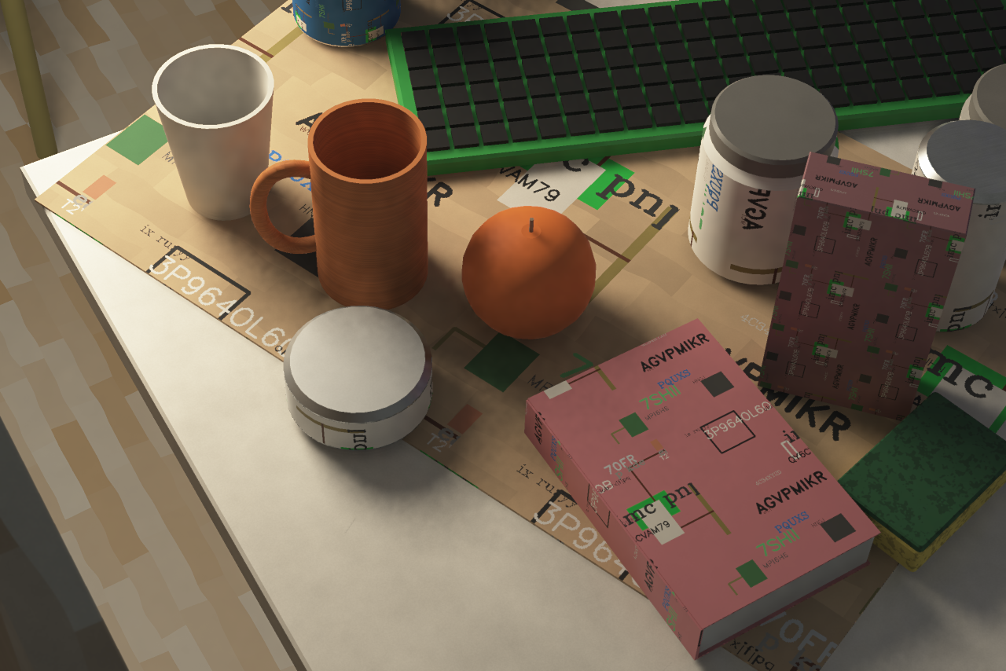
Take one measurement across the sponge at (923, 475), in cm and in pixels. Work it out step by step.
Actual size ≈ 6.3 cm
Edge pixels: (885, 437), (967, 520)
Size in the image = √((967 − 885)² + (520 − 437)²) = 117 px
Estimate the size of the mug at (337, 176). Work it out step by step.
Actual size ≈ 12.4 cm
Edge pixels: (337, 105), (339, 303)
Size in the image = √((339 − 337)² + (303 − 105)²) = 198 px
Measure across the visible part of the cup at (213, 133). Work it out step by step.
Actual size ≈ 6.5 cm
Edge pixels: (169, 148), (271, 114)
Size in the image = √((271 − 169)² + (148 − 114)²) = 108 px
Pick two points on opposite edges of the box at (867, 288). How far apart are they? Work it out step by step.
Actual size ≈ 8.8 cm
Edge pixels: (782, 269), (943, 306)
Size in the image = √((943 − 782)² + (306 − 269)²) = 165 px
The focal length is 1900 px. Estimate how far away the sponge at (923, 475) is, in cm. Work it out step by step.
Depth = focal length × actual size / size in the image = 1900 × 6.3 / 117 = 102.3 cm
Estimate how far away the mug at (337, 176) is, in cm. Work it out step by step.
Depth = focal length × actual size / size in the image = 1900 × 12.4 / 198 = 119.0 cm
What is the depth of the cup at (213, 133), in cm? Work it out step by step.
Depth = focal length × actual size / size in the image = 1900 × 6.5 / 108 = 114.4 cm
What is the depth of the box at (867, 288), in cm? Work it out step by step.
Depth = focal length × actual size / size in the image = 1900 × 8.8 / 165 = 101.3 cm
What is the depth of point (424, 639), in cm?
101.2
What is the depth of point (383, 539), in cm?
105.1
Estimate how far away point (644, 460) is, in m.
1.047
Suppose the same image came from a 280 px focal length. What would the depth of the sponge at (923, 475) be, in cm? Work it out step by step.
Depth = focal length × actual size / size in the image = 280 × 6.3 / 117 = 15.1 cm
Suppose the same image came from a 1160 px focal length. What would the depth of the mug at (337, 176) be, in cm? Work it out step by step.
Depth = focal length × actual size / size in the image = 1160 × 12.4 / 198 = 72.6 cm
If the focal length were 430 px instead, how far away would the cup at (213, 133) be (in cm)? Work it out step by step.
Depth = focal length × actual size / size in the image = 430 × 6.5 / 108 = 25.9 cm
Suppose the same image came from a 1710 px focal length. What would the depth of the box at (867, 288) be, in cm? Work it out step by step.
Depth = focal length × actual size / size in the image = 1710 × 8.8 / 165 = 91.2 cm
